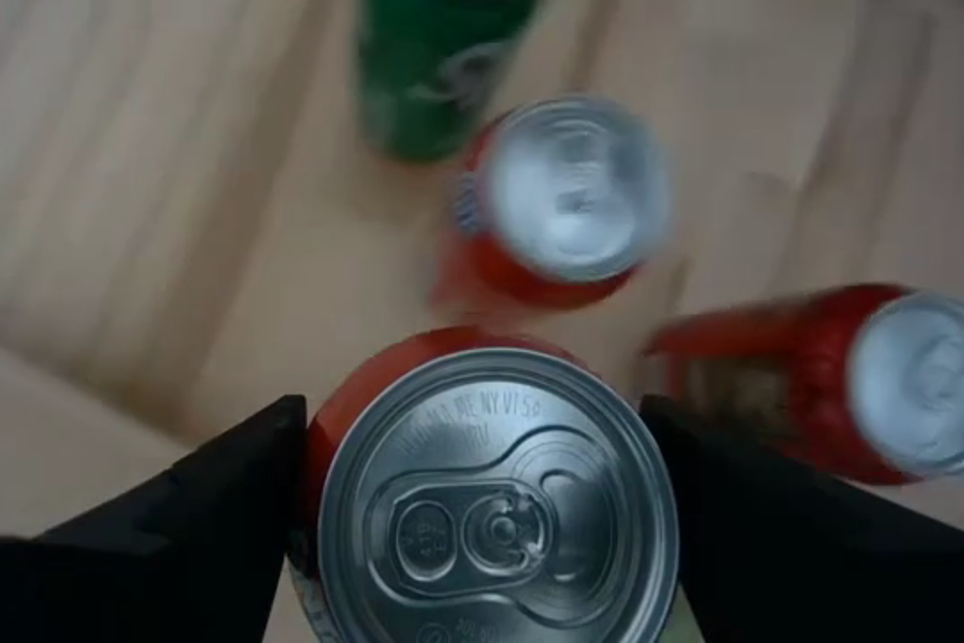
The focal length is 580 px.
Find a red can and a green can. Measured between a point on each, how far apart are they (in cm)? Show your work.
Red can: at (561, 206), depth ≈ 16.5 cm
Green can: at (434, 43), depth ≈ 18.2 cm
Difference across the image ≈ 6.5 cm
Depth difference = 18.2 - 16.5 = 1.7 cm
Straight-line distance = √(difference across the image² + depth difference²) = √(6.5² + 1.7²) = 6.7 cm
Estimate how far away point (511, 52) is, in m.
0.20
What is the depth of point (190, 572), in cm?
6.2
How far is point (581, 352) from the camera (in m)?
0.28
